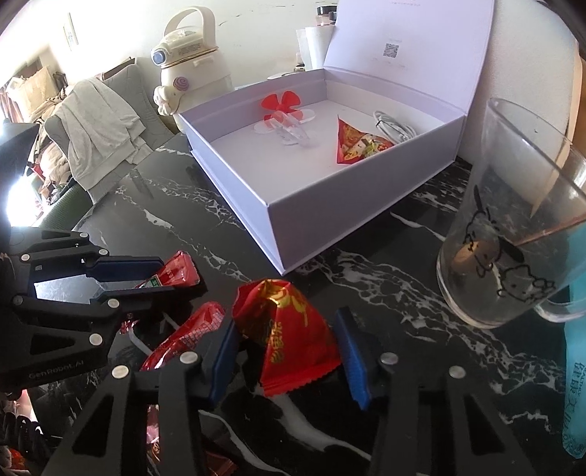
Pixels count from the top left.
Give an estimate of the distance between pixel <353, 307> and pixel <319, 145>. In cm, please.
17.5
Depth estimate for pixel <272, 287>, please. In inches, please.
4.3
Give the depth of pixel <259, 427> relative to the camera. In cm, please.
9.5
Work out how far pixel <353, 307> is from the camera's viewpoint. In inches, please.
5.3
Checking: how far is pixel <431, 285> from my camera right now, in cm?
13.4
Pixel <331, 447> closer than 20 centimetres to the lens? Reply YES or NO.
YES
